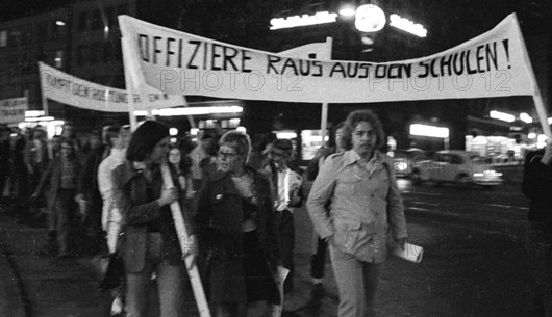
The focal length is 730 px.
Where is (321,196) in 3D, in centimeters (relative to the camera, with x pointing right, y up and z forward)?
(28, -24, 454)

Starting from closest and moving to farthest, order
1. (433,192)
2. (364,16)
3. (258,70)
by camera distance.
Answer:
(258,70) < (433,192) < (364,16)

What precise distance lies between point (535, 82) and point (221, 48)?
7.80 feet

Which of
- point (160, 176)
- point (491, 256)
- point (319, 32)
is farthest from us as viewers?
point (319, 32)

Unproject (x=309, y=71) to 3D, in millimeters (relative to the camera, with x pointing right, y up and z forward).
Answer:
(270, 698, 5870)

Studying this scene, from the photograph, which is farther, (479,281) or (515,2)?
(515,2)

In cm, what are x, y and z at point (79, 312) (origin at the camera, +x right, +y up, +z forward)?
(-170, -134, 633)

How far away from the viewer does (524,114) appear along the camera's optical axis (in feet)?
107

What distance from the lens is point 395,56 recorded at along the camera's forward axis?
1809 inches

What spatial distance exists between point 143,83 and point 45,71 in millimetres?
5496

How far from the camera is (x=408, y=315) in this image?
6.27 m

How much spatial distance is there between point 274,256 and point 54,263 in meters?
5.26

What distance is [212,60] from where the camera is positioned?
18.3 ft

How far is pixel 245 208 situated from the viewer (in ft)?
14.5

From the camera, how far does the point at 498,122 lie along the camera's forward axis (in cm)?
4474

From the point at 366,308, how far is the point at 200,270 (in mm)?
1033

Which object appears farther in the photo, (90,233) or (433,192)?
(433,192)

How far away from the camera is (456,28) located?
51683 millimetres

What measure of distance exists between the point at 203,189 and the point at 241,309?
75cm

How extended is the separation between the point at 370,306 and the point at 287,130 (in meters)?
29.8

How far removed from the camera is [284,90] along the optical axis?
19.0 ft

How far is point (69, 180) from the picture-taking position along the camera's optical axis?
383 inches

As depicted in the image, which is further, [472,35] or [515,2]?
[472,35]
